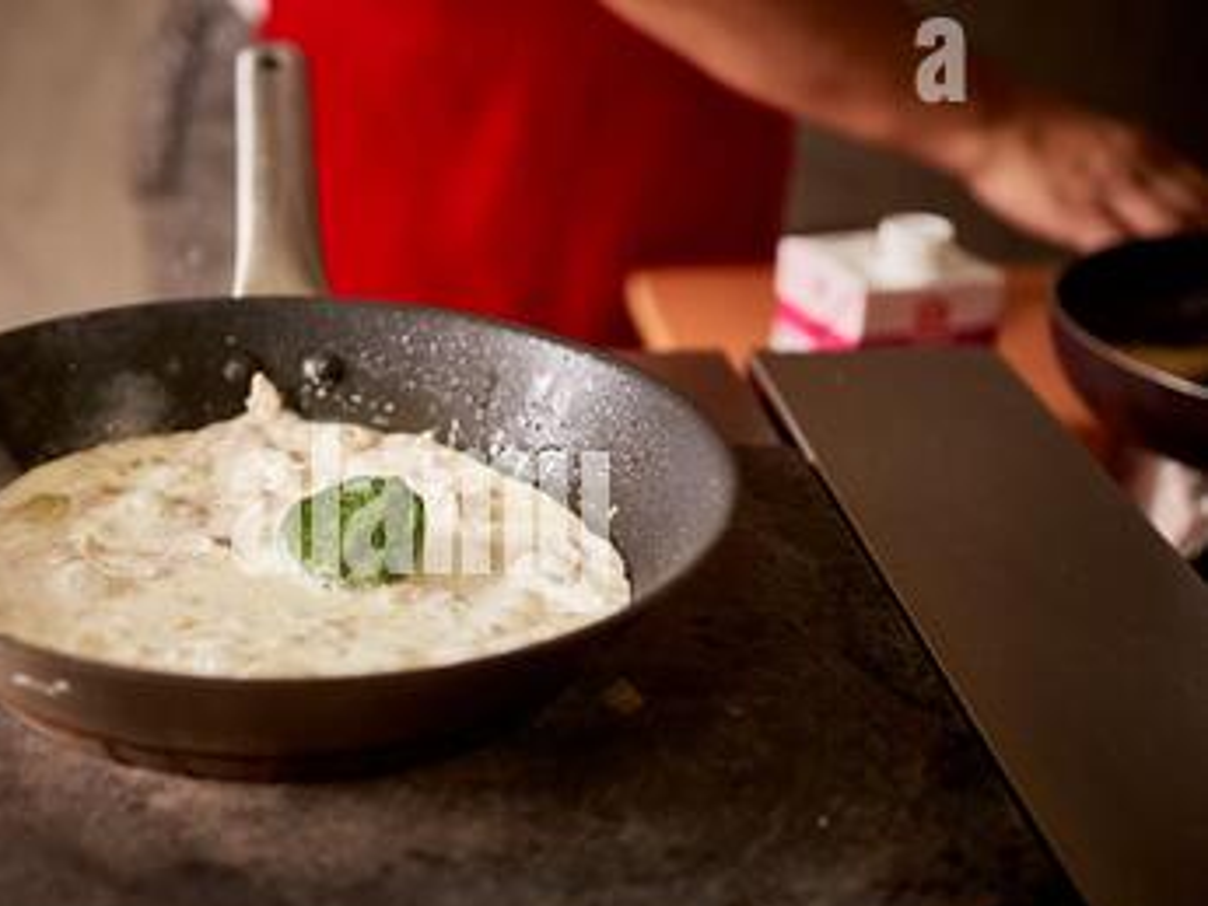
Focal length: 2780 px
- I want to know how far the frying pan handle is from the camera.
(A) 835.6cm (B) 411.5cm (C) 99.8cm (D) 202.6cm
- C
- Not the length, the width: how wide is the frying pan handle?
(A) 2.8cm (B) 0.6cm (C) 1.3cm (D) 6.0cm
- A
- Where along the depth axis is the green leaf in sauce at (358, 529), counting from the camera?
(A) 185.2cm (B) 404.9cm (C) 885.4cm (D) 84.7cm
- D
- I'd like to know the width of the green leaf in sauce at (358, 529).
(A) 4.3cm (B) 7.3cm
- A
